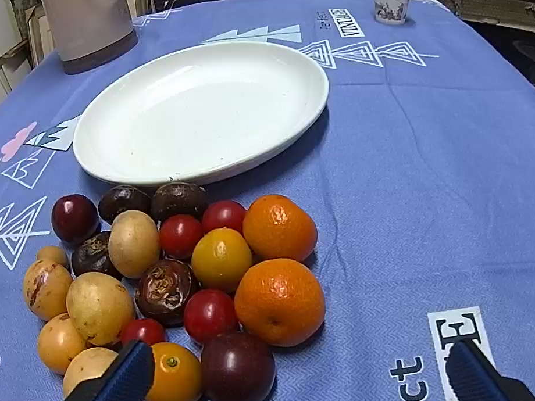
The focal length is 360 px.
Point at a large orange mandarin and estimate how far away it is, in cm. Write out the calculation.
Location: (277, 299)
Opposite edges: (242, 279), (321, 324)
Span in the image = sqrt((321 - 242)**2 + (324 - 279)**2) = 91 px
True span ~ 4.7 cm
Depth = focal length * true span / span in the image = 360 * 4.7 / 91 = 18.6 cm
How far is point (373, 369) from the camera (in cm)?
18.6
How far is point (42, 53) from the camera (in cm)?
117.9
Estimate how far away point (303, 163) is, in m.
0.294
